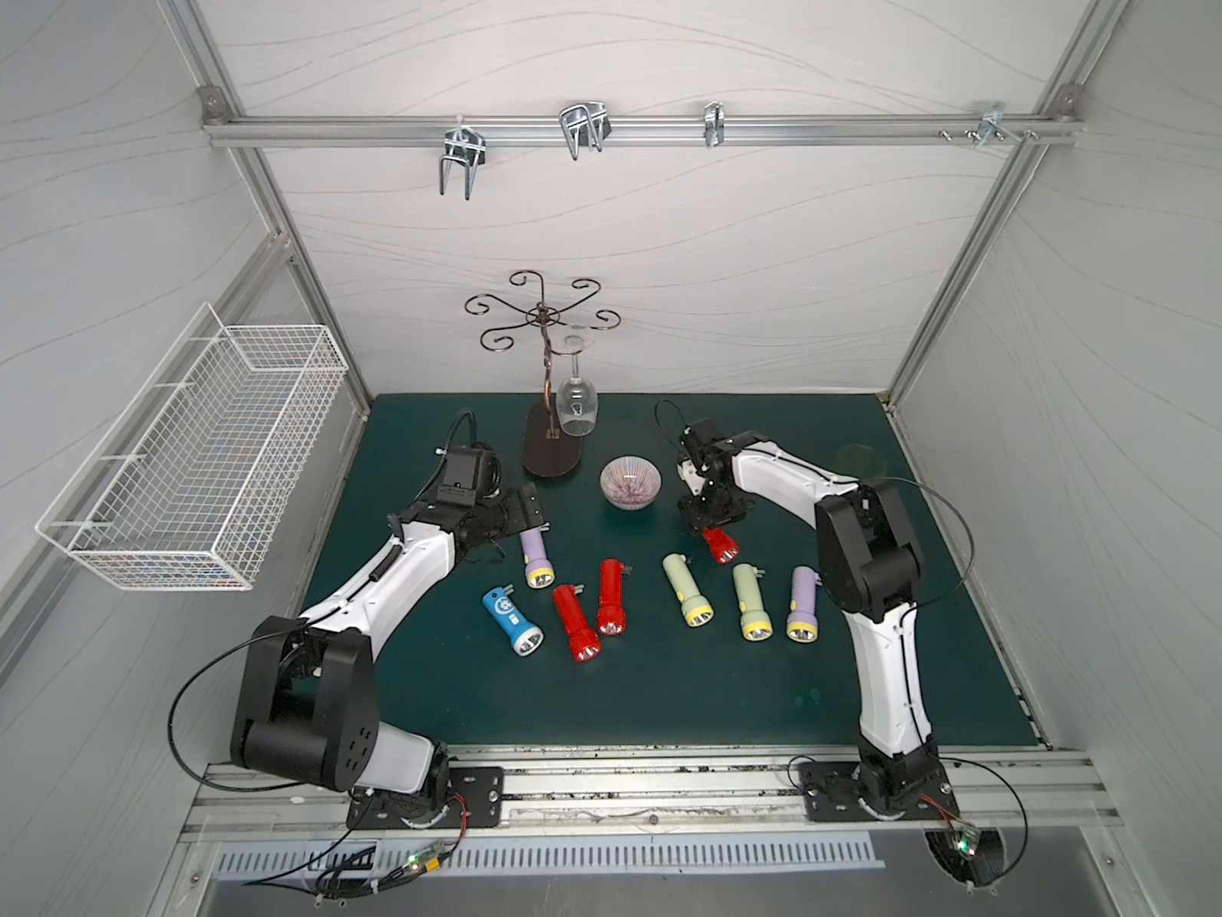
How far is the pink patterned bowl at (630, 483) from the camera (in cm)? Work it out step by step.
True size ~ 12.1 cm
Edges: (598, 483), (662, 483)
Apparent size = 662 - 598 = 64 px
Focal length ~ 560 px
Depth = focal length * true size / apparent size = 560 * 12.1 / 64 = 105.9 cm
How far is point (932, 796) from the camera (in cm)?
74.8
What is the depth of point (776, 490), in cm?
69.7
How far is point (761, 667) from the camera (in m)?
0.88
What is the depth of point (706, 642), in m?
0.90
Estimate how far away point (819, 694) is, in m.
0.84
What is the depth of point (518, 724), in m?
0.82
